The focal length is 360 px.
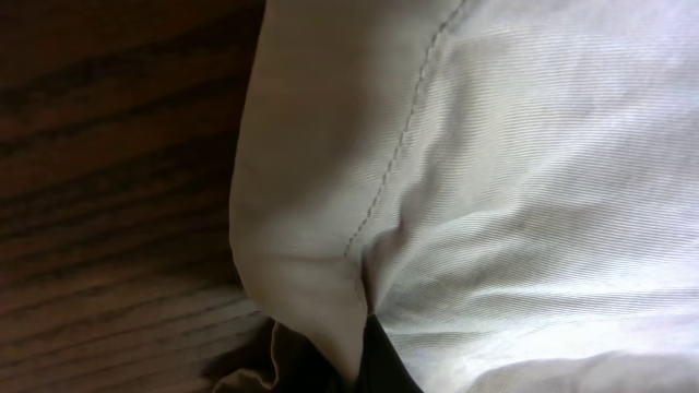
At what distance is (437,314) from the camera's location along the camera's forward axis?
4.26 inches

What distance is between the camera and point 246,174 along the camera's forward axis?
0.075 m

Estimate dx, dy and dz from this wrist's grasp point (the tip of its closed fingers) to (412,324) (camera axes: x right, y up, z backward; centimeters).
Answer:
(2.0, -0.5, -1.3)

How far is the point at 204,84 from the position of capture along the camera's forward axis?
0.214 feet

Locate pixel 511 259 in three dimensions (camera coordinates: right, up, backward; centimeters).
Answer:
(4.8, -1.8, -10.5)

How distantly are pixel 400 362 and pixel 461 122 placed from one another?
54 millimetres

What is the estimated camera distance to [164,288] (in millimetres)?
84

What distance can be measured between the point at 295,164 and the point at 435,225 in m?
0.040

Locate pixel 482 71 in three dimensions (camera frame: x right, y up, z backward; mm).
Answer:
(29, 28, -79)

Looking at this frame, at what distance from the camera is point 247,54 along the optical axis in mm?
65

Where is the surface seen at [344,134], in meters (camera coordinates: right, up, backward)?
(-0.001, 0.015, -0.082)

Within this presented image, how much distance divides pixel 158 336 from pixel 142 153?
1.98 inches

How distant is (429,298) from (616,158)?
6.4cm

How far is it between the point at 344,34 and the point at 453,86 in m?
0.027

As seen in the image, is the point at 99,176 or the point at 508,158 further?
the point at 508,158

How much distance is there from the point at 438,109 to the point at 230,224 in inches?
2.11

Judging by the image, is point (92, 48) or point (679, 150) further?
point (679, 150)

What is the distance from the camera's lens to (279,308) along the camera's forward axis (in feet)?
0.284

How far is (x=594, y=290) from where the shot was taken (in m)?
0.119

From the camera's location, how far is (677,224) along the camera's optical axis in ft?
0.354

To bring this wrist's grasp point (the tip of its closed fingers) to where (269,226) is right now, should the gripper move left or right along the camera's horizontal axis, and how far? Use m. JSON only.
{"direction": "left", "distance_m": 0.019}

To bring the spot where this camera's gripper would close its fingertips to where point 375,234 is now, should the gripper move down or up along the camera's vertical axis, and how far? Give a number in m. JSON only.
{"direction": "up", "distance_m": 0.024}

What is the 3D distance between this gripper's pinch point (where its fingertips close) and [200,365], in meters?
0.043

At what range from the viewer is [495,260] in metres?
0.104

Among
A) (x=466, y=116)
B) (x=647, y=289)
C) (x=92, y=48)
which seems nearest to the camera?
(x=92, y=48)

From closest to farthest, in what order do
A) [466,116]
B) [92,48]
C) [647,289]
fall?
[92,48] < [466,116] < [647,289]

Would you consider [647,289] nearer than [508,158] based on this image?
No
